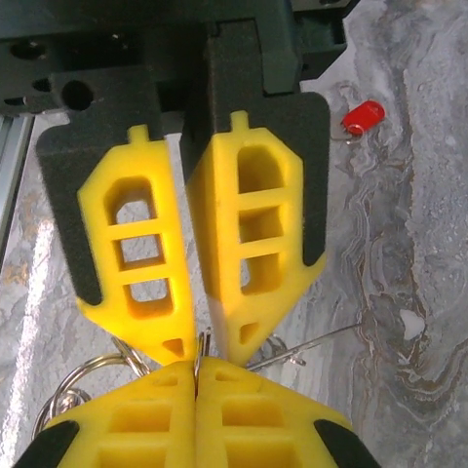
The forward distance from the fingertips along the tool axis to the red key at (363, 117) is 275 millimeters.
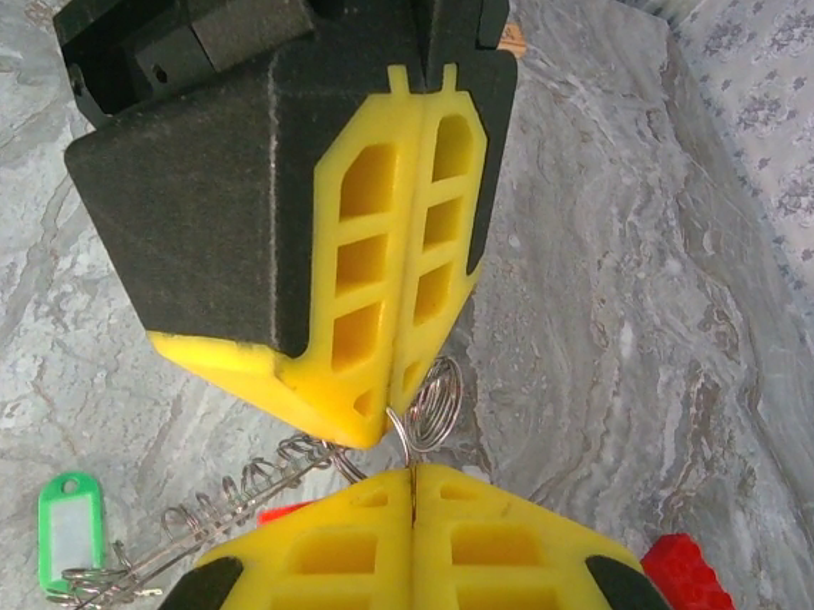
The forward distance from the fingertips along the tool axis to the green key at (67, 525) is 96 millimeters.
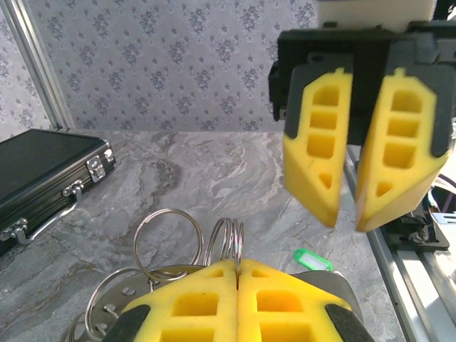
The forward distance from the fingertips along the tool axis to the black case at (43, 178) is 279 millimeters.
